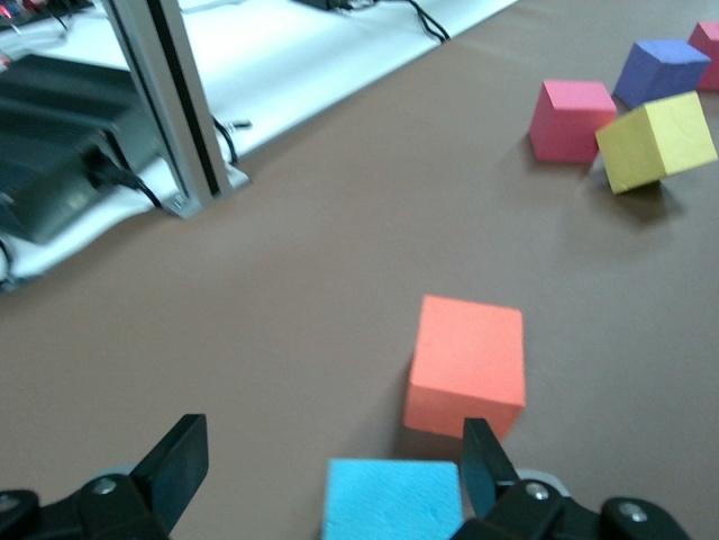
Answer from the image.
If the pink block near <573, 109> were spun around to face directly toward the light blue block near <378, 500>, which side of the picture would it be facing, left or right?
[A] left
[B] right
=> [A] left
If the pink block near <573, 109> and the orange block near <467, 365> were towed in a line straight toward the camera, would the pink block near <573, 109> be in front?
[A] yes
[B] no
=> [B] no
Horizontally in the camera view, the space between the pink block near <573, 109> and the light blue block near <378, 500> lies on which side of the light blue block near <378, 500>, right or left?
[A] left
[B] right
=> [B] right
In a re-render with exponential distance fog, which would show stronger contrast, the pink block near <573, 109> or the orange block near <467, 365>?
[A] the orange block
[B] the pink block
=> [A] the orange block
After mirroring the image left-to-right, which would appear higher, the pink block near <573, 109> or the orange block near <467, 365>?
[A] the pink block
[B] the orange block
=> [A] the pink block
